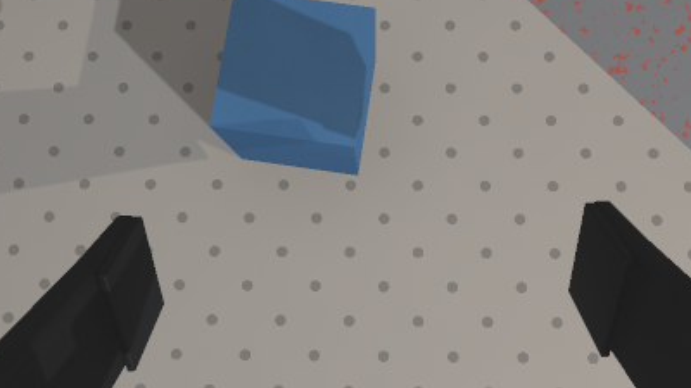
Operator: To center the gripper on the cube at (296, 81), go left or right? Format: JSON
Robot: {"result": "left"}
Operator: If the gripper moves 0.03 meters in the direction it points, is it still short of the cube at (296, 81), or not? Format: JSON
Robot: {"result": true}
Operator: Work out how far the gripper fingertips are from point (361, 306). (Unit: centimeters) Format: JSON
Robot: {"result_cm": 9.2}
